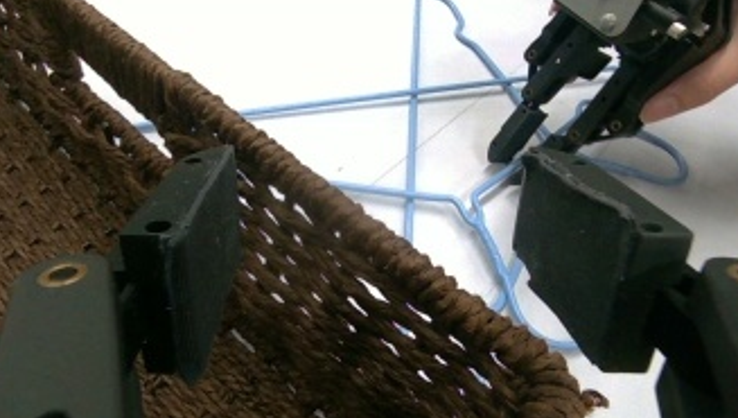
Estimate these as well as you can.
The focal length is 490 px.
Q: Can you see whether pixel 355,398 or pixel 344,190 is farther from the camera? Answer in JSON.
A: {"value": "pixel 344,190"}
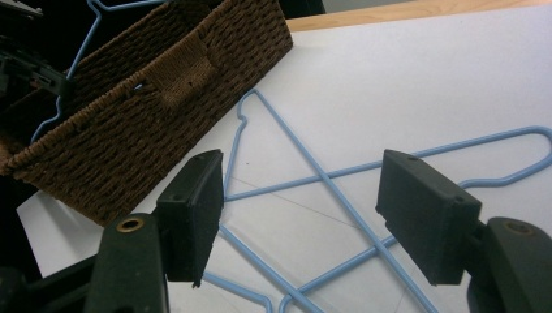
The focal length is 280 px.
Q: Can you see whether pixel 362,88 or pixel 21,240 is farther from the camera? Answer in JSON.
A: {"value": "pixel 21,240"}
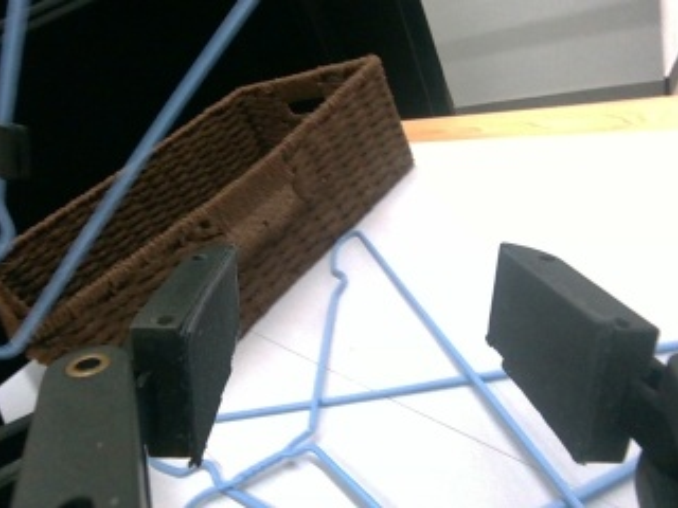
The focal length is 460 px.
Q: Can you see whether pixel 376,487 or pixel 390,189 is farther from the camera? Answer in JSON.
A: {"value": "pixel 390,189"}
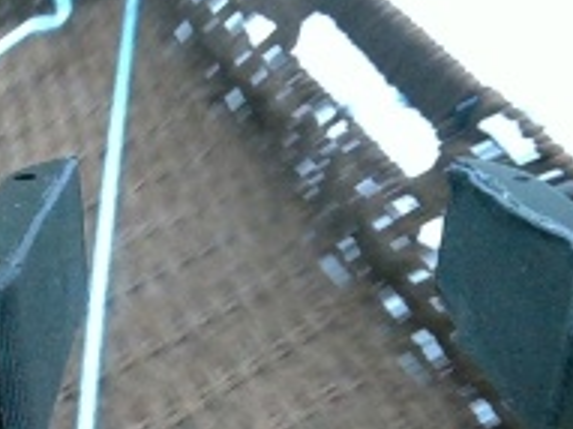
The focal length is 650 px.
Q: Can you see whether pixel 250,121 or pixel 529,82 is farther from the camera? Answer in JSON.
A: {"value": "pixel 529,82"}
